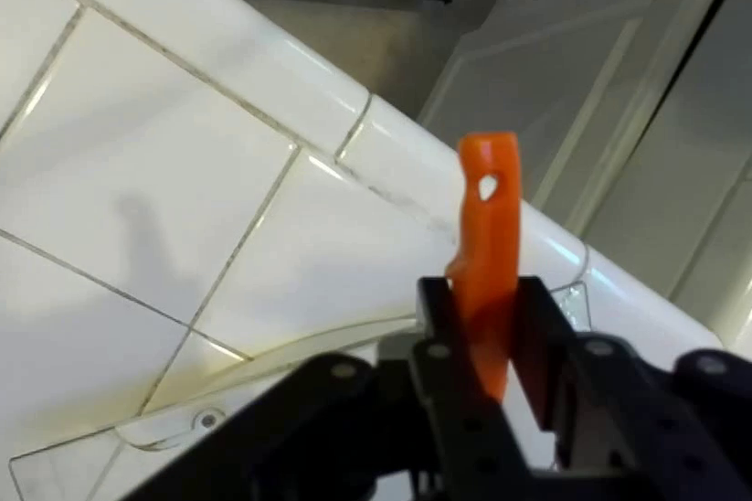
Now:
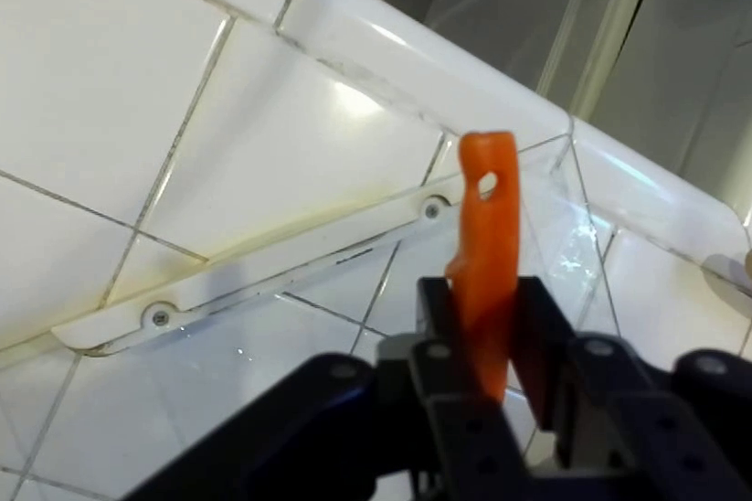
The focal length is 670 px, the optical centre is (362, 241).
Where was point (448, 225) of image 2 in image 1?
hidden
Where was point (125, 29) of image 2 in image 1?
[203, 152]
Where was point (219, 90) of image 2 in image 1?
[278, 210]
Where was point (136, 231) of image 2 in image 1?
[190, 329]
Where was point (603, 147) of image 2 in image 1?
[611, 279]
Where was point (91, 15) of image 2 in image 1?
[175, 138]
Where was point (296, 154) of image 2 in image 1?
[338, 271]
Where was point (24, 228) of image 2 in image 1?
[93, 321]
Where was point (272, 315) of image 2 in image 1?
hidden
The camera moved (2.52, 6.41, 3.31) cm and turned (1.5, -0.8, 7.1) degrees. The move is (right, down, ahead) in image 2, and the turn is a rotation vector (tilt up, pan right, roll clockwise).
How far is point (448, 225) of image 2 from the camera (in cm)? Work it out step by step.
In image 1: hidden, so can't triangulate
Depth by eye ≈ 32.7 cm
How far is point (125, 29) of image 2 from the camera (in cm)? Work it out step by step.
In image 1: (203, 152)
Lens distortion: small
With the camera's turn undone = (203, 152) rotated by (-1.5, 0.8, -7.1) degrees = (205, 190)
Disparity in y = 190 - 29 = 161 px
Pixels from centre = 190 - 241 = -51 px
Depth = (focal length × move down - pixels from centre × move ahead) / disparity = (670 × 6.41 - (-51) × 3.31) / 161 = (4294.7 - (-168.81)) / 161 = 4463.51 / 161 = 27.7 cm
